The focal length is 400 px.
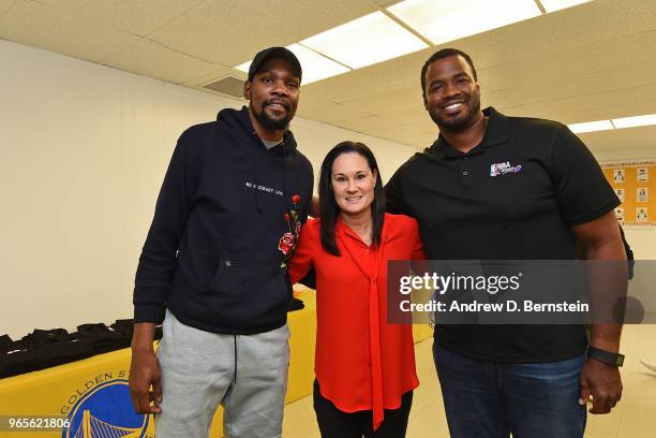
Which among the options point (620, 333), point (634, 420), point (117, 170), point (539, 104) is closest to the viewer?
point (620, 333)

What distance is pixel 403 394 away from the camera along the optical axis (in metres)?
1.35

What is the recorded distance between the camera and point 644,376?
12.3ft

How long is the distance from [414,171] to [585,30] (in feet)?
6.93

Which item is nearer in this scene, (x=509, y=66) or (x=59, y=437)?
(x=59, y=437)

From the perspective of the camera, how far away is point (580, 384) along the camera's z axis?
1.20m

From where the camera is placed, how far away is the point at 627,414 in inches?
115

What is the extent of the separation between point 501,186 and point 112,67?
11.0ft

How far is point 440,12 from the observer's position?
2.47 metres

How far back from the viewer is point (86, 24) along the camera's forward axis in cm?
258

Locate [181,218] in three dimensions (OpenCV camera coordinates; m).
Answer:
(-0.48, 0.00, 1.30)

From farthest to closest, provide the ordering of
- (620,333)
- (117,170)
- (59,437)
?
(117,170), (59,437), (620,333)

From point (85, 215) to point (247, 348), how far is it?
2658mm

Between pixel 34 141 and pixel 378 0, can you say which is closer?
pixel 378 0

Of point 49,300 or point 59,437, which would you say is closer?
point 59,437

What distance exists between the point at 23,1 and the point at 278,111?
2049mm

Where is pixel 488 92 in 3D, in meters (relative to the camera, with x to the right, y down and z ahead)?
(1.62, -1.27, 4.02)

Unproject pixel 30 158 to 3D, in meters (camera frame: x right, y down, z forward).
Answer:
(-2.21, -0.45, 2.95)

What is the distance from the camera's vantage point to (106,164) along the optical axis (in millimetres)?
3359

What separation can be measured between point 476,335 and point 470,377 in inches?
5.7

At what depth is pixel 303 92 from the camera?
159 inches

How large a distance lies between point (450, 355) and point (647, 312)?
746 cm

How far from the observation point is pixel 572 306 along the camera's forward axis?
125 centimetres
